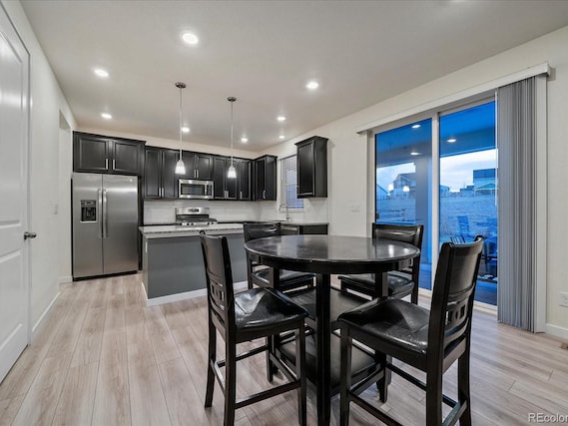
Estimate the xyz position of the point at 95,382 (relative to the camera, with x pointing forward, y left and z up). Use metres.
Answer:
(1.59, 1.26, -1.13)

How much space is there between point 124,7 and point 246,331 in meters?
2.54

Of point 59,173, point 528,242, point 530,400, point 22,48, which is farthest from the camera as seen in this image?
point 59,173

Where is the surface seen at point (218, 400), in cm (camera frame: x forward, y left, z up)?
(148, 40, -114)

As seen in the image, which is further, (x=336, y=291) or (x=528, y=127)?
(x=528, y=127)

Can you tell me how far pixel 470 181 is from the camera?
308 cm

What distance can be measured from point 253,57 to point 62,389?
316 cm

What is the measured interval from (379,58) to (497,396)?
9.79 ft

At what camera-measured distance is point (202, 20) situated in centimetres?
205

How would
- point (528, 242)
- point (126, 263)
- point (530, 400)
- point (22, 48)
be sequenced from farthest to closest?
point (126, 263)
point (528, 242)
point (22, 48)
point (530, 400)

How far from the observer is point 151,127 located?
15.2 feet

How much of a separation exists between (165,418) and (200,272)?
2064 mm

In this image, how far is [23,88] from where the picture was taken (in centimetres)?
193

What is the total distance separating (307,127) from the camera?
4.83 m

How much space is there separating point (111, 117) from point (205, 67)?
252 centimetres

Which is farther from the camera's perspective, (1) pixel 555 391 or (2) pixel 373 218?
(2) pixel 373 218

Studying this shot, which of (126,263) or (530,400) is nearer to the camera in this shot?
(530,400)

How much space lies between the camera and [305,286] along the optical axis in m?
2.31

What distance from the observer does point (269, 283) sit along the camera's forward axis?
1.87 m

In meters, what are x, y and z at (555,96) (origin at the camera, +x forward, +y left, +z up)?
(2.36, -2.46, 1.06)

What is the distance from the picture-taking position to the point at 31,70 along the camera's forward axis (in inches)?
82.0

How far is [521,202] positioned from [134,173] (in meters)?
5.51

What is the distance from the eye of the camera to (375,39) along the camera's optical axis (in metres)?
2.36
